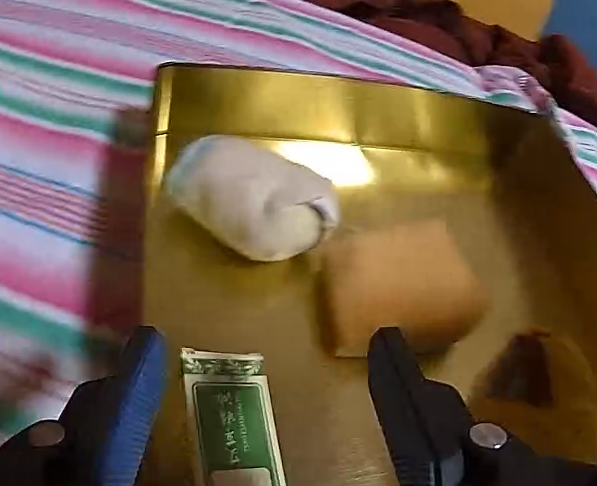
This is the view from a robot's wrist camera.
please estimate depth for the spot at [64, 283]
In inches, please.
It's about 8.4 in away.
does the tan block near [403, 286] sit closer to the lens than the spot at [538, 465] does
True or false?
false
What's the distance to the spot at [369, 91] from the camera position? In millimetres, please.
Roughly 300 mm from the viewpoint.
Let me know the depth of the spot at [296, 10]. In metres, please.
Roughly 0.449 m.
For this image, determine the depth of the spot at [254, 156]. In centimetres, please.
Its depth is about 23.6 cm.
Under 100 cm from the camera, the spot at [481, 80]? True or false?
true
